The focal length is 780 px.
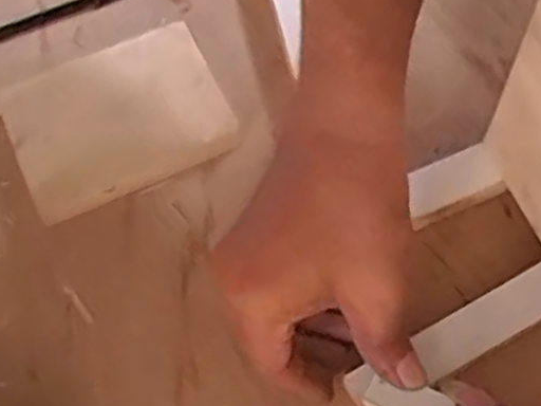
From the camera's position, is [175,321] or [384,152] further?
[175,321]

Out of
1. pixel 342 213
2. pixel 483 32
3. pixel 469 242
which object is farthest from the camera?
pixel 483 32

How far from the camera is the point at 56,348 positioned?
42.4 centimetres

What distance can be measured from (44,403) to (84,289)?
0.066 m

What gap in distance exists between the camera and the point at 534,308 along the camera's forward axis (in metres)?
0.401

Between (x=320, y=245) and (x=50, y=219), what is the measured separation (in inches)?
7.28

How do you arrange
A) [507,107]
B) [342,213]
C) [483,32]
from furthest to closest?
[483,32] → [507,107] → [342,213]

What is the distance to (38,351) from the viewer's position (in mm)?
422

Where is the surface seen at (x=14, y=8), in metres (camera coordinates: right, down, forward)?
(-0.172, -0.130, 0.515)

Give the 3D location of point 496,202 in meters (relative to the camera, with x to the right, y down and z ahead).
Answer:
(0.128, 0.000, 0.447)

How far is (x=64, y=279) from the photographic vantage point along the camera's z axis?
17.24 inches

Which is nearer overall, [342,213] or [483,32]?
[342,213]

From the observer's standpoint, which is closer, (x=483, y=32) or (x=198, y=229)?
(x=198, y=229)

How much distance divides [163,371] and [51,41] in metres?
0.232

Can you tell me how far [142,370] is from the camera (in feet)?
1.374

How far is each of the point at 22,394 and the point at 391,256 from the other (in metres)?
0.212

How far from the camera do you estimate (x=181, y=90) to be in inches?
18.53

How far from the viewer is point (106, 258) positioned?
0.446 meters

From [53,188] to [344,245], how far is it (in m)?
0.190

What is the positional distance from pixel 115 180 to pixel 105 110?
0.049 m

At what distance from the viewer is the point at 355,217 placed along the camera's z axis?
1.094ft

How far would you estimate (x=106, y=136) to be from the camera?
460 millimetres

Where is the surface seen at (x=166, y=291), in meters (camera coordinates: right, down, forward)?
(-0.059, 0.050, 0.442)
